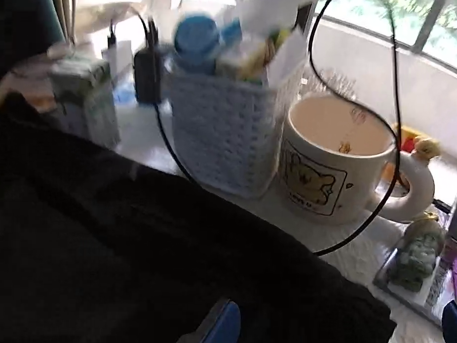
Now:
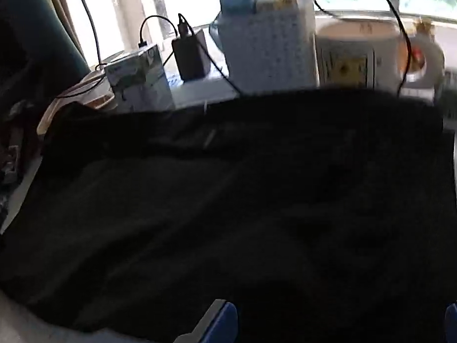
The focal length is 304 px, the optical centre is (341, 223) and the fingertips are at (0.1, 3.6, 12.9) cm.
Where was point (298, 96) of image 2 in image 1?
[231, 217]
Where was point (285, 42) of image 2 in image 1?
[240, 124]
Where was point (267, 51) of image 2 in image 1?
[217, 126]
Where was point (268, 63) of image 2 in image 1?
[216, 141]
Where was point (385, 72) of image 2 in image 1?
[355, 194]
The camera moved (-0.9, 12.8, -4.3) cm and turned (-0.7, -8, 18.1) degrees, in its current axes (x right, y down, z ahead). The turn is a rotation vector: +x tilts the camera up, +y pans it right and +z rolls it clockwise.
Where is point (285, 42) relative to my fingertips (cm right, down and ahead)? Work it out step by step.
Match in image 1: (240, 124)
Lens distortion: too large to triangulate
Depth ≈ 26.5 cm
Right of the camera ≈ -5.7 cm
Down from the camera ≈ -18.2 cm
From the fingertips = (right, down, depth) − fingertips = (-5.7, -18.2, 26.5) − (0.1, 3.6, 12.9) = (-5.8, -21.8, 13.6) cm
If I closed now, would that point be between the fingertips? no
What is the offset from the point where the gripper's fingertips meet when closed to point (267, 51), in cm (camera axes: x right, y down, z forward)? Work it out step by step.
Match in image 1: (217, 126)
Lens distortion: too large to triangulate
Depth ≈ 27.1 cm
Right of the camera ≈ -7.6 cm
Down from the camera ≈ -17.7 cm
From the fingertips = (right, down, depth) − fingertips = (-7.6, -17.7, 27.1) − (0.1, 3.6, 12.9) = (-7.7, -21.3, 14.2) cm
If I closed now, would that point be between the fingertips? no
